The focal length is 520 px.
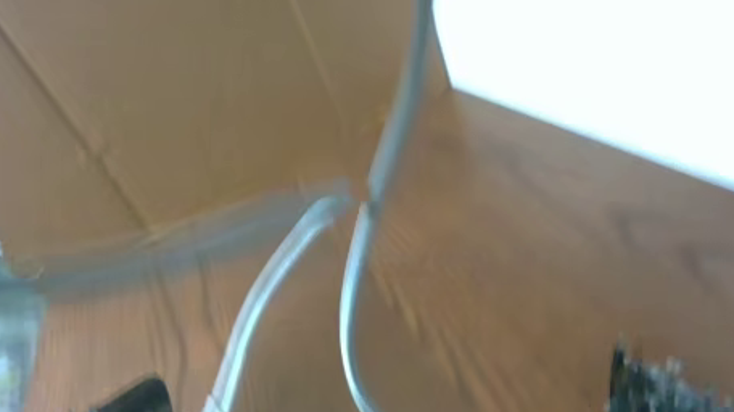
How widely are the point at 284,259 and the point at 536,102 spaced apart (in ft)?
1.391

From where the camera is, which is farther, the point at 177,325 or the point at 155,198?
the point at 155,198

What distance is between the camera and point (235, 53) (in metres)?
0.837

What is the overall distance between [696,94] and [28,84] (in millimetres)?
846

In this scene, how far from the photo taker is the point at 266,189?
2.964 feet

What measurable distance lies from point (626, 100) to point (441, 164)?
0.852 ft

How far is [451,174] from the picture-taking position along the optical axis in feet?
2.396

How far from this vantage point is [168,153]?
866 mm

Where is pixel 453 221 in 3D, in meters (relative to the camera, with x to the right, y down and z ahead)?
(0.106, 0.019, 0.640)

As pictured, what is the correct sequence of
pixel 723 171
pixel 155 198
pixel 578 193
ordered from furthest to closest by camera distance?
pixel 155 198 → pixel 578 193 → pixel 723 171

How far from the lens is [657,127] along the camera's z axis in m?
0.567

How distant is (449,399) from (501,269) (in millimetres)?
161

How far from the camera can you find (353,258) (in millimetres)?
651

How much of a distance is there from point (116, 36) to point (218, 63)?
0.145 metres

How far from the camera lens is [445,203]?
677 mm

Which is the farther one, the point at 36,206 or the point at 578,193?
the point at 36,206

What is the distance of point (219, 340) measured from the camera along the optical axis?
612mm

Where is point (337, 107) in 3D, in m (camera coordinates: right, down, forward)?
(-0.051, -0.173, 0.931)

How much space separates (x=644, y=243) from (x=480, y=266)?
0.162m

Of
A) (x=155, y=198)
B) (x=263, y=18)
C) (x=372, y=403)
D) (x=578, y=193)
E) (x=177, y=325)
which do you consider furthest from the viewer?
(x=155, y=198)

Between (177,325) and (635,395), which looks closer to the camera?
(635,395)

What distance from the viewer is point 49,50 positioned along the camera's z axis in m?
0.751

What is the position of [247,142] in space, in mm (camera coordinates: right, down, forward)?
(-203, -107, 902)
